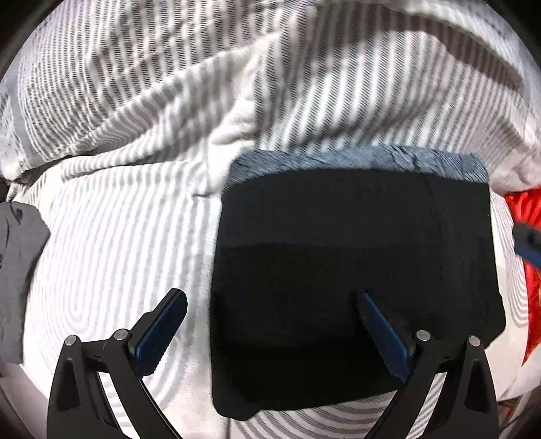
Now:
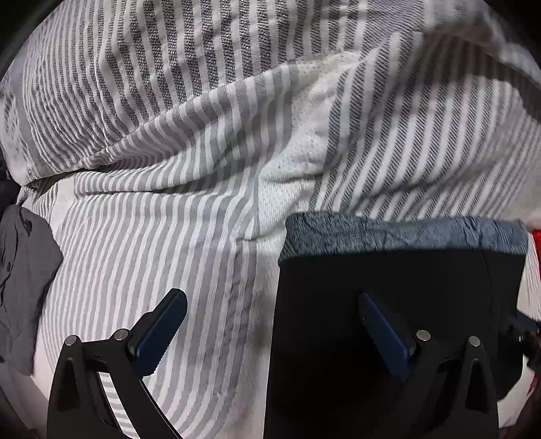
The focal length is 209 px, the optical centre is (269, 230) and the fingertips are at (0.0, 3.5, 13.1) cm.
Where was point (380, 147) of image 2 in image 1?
[302, 103]
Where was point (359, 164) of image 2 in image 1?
[287, 119]
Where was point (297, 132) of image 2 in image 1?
[237, 103]
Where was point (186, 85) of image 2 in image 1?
[151, 75]
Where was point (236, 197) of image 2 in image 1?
[192, 162]
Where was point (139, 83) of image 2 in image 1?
[116, 76]
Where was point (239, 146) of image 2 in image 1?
[192, 119]
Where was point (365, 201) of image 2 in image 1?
[296, 148]
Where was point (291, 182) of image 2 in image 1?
[234, 143]
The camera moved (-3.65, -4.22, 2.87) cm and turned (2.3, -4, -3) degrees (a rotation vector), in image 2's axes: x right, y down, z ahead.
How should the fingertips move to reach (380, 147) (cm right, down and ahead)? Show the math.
Match in image 1: (302, 103)
Lens distortion: too large to triangulate
Depth by eye: about 14.5 cm
Right of the camera: about 9.2 cm
Down from the camera: about -6.8 cm
Offset = (right, down, depth) - fingertips = (9.2, -6.8, 14.5) - (0.0, 3.5, 13.1) = (9.2, -10.3, 1.4) cm
If I closed now, would that point be between the fingertips? no
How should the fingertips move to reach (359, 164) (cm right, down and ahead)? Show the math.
Match in image 1: (287, 119)
Lens distortion: too large to triangulate
Depth by eye: about 16.0 cm
Right of the camera: about 7.7 cm
Down from the camera: about -5.6 cm
Offset = (right, down, depth) - fingertips = (7.7, -5.6, 16.0) - (0.0, 3.5, 13.1) = (7.7, -9.1, 2.9) cm
If I closed now, would that point be between the fingertips? no
